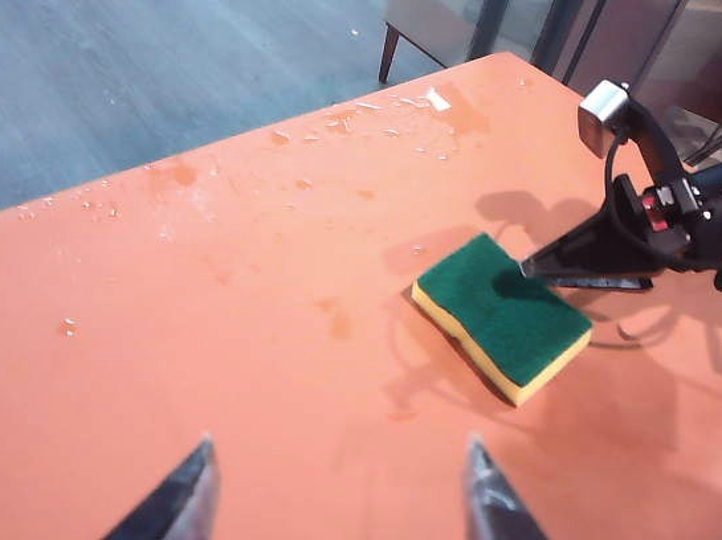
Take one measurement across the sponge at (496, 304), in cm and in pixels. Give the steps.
Real size ≈ 10.5 cm
Edge pixels: (449, 255), (559, 370)
Apparent size = √((559 - 449)² + (370 - 255)²) = 159 px
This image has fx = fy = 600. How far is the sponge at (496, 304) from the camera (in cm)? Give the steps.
Distance = focal length · real size / apparent size = 600 · 10.5 / 159 = 39.6 cm
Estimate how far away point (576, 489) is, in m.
0.354
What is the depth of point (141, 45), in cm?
178.6
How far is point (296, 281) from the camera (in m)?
0.420
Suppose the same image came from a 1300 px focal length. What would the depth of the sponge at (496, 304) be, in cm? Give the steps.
Distance = focal length · real size / apparent size = 1300 · 10.5 / 159 = 85.8 cm
